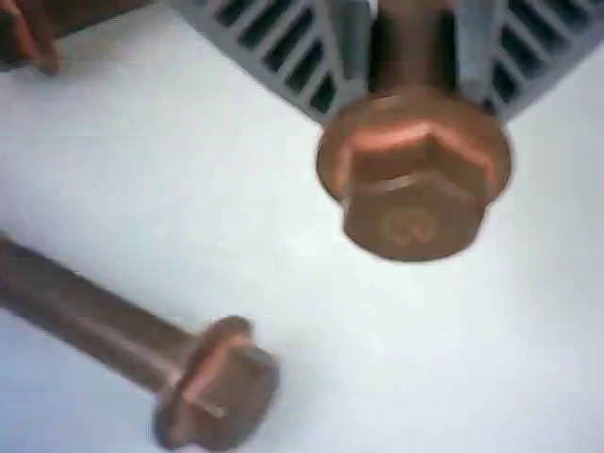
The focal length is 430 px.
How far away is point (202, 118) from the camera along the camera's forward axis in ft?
0.561

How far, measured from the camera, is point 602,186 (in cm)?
17.3

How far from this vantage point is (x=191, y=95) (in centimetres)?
16.7

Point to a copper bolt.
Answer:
[411,184]

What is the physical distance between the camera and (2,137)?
180mm

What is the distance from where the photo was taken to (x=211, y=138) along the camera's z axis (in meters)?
0.174

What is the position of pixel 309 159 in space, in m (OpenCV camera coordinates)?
(0.003, -0.027, 0.177)

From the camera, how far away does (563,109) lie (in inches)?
6.36

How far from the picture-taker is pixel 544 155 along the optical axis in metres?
0.169

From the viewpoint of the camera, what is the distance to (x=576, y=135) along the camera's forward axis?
6.50 inches

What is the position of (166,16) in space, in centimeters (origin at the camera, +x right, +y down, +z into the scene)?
(-4.9, -7.6, 15.6)
